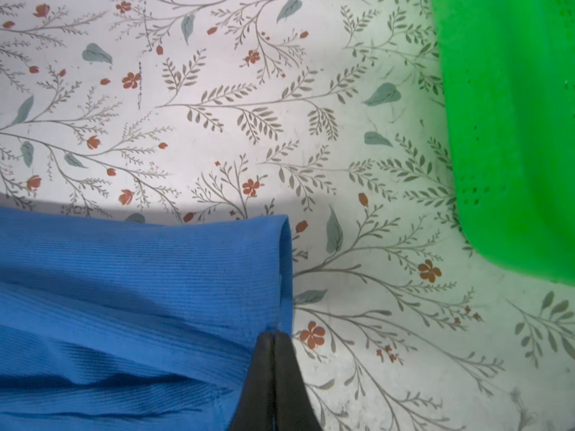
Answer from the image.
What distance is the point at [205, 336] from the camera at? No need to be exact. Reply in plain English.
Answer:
The scene depth at the point at [205, 336] is 122 mm.
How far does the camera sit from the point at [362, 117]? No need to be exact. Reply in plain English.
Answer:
The point at [362, 117] has a depth from the camera of 197 mm.
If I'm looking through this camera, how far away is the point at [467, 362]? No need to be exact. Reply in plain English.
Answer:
Seen from the camera, the point at [467, 362] lies at a depth of 161 mm.
